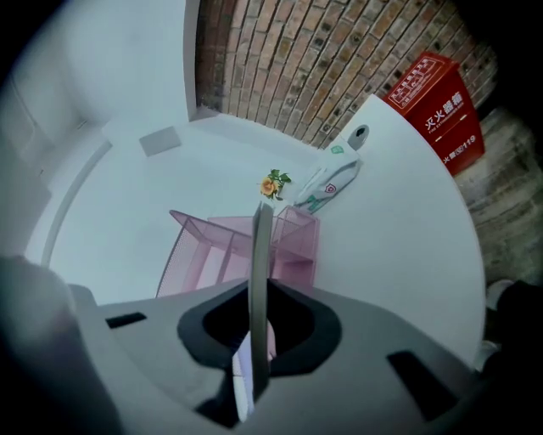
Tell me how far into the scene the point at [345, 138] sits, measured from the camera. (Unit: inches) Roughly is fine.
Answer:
Roughly 9 in from the viewpoint.
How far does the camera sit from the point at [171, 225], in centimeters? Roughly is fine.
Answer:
It's roughly 49 cm from the lens.
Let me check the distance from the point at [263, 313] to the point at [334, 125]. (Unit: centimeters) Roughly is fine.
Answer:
Just about 77 cm.
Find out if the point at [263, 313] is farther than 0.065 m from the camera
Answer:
Yes
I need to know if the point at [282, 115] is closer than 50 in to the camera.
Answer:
Yes
